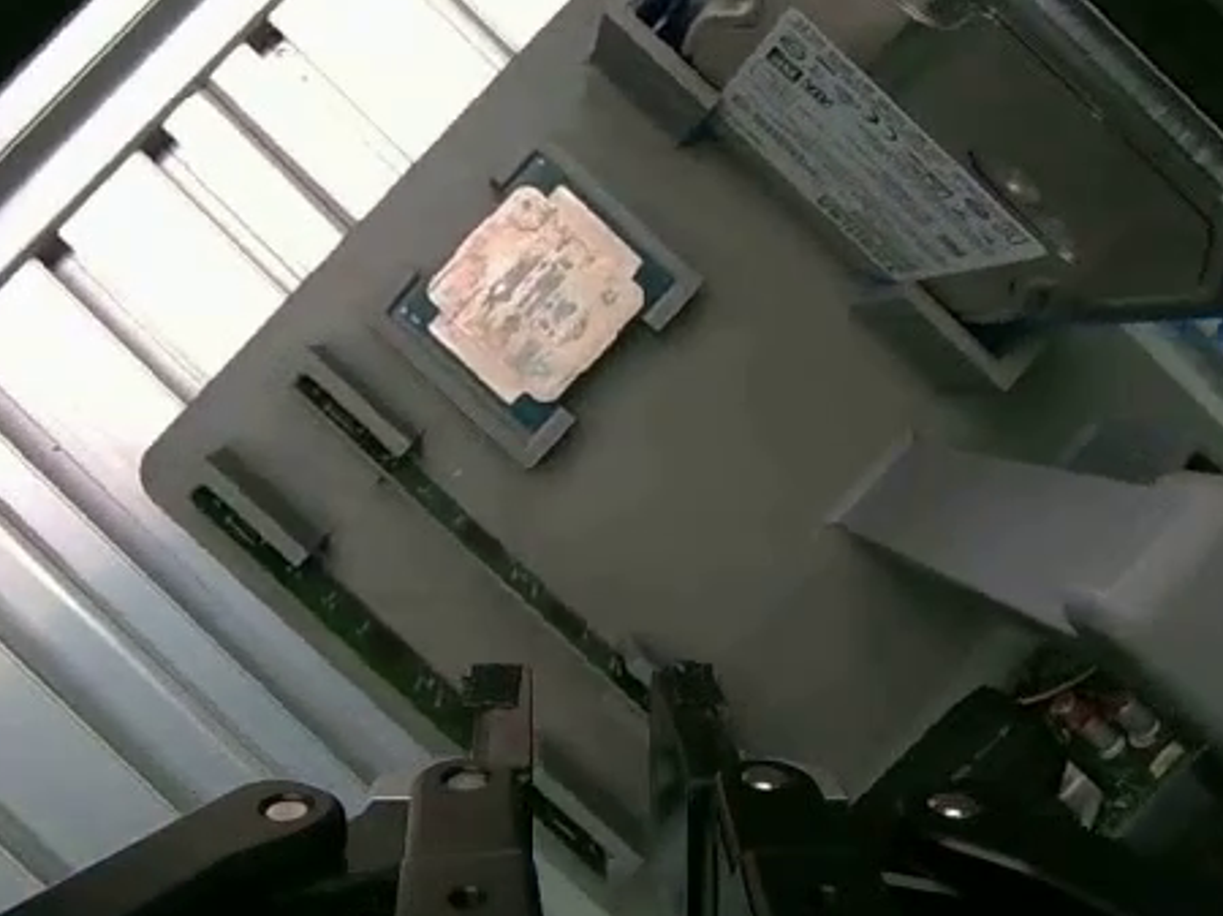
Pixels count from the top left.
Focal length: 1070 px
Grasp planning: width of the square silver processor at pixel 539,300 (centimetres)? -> It measures about 4.9 centimetres.
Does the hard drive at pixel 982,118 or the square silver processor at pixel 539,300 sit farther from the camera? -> The square silver processor.
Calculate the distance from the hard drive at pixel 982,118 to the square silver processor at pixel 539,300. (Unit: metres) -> roughly 0.122 metres
